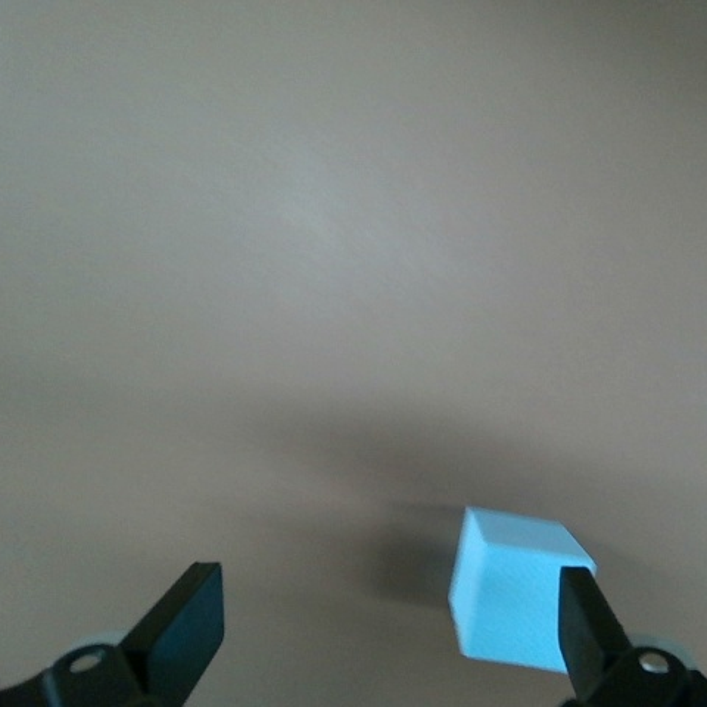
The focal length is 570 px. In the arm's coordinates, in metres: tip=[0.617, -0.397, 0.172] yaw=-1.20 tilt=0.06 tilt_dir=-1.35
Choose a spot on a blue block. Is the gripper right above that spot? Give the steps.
Blue block: pixel (510, 556)
Where the gripper would land: (394, 434)
Offset right in the image ≈ 0.057 m
Offset up in the image ≈ -0.049 m
Image right, in the arm's axes = (cos(yaw), sin(yaw)) = (cos(-1.20), sin(-1.20)) = (0.362, -0.932)
Image up, in the arm's axes = (-sin(yaw), cos(yaw)) = (0.932, 0.362)
Move = offset right · image right + offset up · image up = 0.057 · (0.362, -0.932) + (-0.049) · (0.932, 0.362) = (-0.025, -0.071) m
Target = tip + move = (0.617, -0.397) + (-0.025, -0.071) = (0.592, -0.468) m
Distance to move = √((-0.025)² + (-0.071)²) = 0.075 m
Lined up (within 0.02 m)? 0.075 ≥ 0.02, so no
